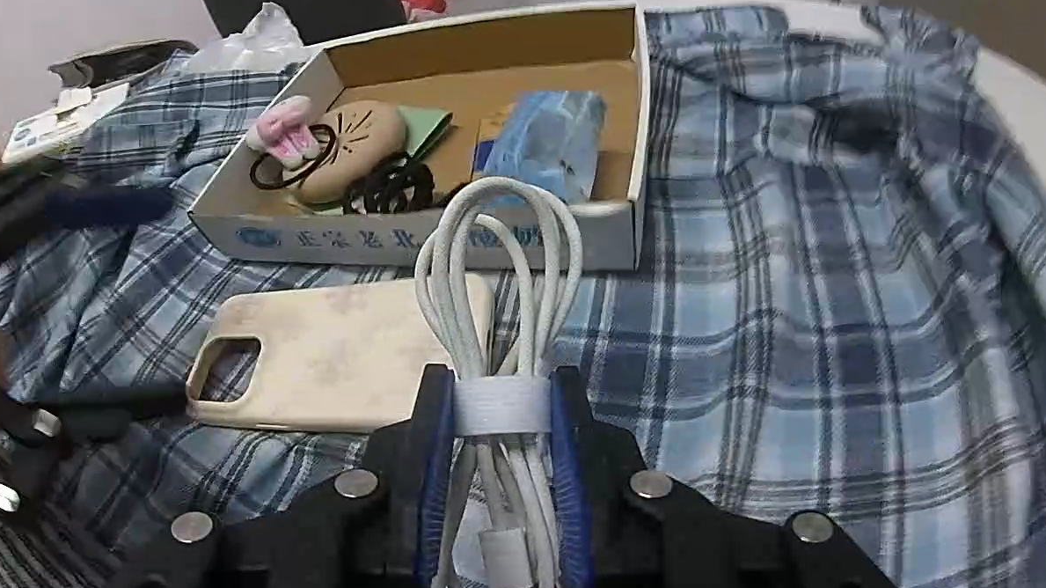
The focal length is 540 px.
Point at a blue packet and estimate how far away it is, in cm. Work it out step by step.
Location: (546, 148)
Endpoints: (504, 123), (598, 153)
Apparent size = sqrt((598 - 504)^2 + (153 - 123)^2) = 99 px
True size ≈ 4.3 cm
Distance = focal length * true size / apparent size = 540 * 4.3 / 99 = 23.5 cm
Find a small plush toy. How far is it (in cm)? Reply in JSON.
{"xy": [293, 135], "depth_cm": 30.3}
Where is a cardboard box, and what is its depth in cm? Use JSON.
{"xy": [630, 218], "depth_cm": 19.9}
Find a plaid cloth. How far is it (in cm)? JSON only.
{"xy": [847, 321], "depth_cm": 17.8}
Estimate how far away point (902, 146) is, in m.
0.188
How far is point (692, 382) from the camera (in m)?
0.181
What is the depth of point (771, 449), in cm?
15.4
